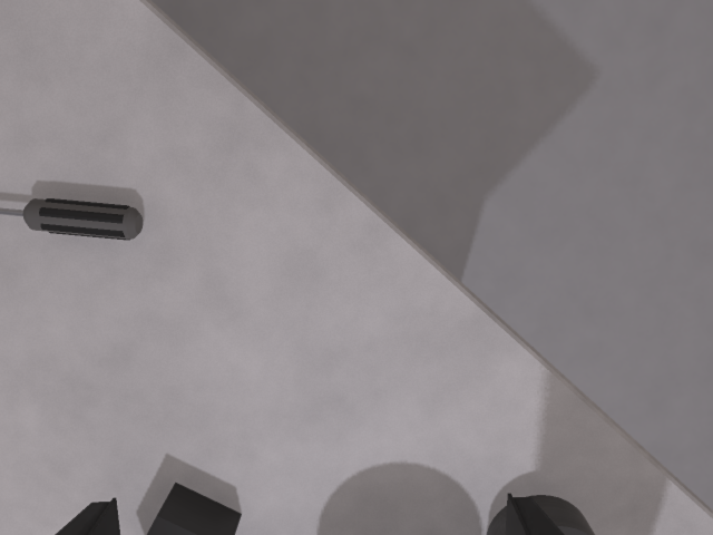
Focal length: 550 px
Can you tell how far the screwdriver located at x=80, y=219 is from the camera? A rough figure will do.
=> approx. 27 cm
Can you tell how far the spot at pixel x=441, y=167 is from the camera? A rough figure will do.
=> approx. 98 cm
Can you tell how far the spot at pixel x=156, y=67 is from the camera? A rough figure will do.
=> approx. 27 cm
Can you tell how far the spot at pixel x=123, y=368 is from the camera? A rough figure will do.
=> approx. 30 cm
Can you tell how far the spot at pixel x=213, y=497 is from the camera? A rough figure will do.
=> approx. 32 cm
